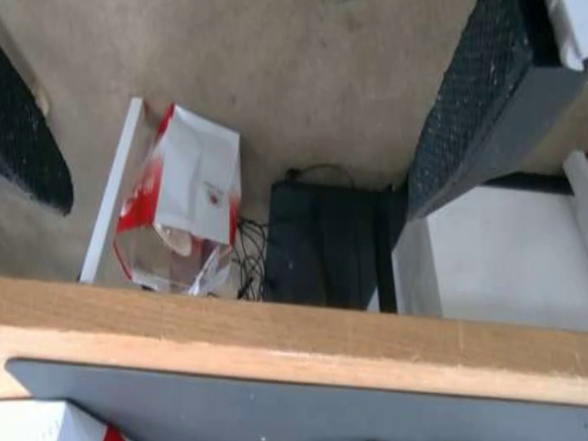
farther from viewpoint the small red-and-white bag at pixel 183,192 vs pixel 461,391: the small red-and-white bag at pixel 183,192
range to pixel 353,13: 100.9 centimetres
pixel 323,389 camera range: 24.4 centimetres
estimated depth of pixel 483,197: 124.0 centimetres
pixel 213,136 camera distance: 115.2 centimetres
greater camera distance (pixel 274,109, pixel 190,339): pixel 274,109
